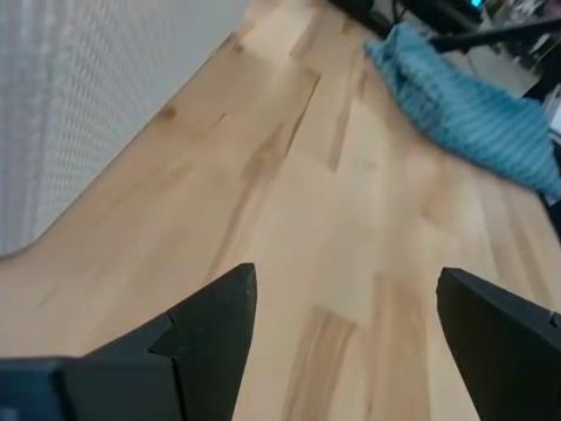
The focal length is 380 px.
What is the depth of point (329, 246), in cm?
23.2
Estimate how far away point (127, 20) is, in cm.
12.5
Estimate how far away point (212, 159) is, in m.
0.23
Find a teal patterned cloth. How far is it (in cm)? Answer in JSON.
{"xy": [487, 124], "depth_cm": 44.9}
